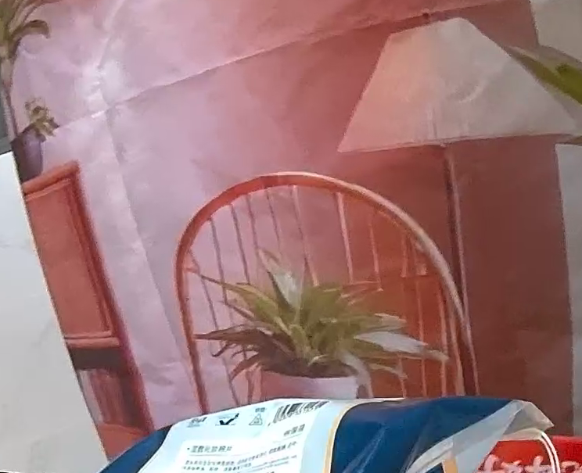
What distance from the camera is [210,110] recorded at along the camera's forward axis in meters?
0.745

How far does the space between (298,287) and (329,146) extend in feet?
0.609

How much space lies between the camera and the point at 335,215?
68.5cm

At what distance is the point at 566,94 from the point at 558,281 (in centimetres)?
19.2

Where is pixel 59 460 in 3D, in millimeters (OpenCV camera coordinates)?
(-559, 500, 1228)

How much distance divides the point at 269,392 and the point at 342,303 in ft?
0.639

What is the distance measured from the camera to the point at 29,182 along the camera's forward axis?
39.27 inches

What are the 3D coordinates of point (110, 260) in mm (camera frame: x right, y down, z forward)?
(-293, 30, 922)

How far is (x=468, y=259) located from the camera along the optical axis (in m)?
0.607

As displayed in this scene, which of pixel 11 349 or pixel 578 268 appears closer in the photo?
pixel 578 268

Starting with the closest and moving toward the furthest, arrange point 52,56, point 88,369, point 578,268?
point 578,268
point 52,56
point 88,369

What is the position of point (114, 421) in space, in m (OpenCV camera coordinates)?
(-0.343, 0.338, 1.040)

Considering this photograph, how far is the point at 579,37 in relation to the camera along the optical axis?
0.491 metres

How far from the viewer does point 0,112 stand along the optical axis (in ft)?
4.283

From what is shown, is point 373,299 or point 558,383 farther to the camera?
point 373,299

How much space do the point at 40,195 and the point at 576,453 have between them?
93.7 centimetres

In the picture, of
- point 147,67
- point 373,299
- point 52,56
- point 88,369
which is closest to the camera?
point 373,299

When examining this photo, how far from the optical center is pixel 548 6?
500mm

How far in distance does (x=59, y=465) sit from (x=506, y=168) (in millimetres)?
1178

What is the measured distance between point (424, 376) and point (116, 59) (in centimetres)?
62.0

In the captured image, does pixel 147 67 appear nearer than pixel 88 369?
Yes

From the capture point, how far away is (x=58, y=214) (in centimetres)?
97.0

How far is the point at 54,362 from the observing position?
1.231 metres
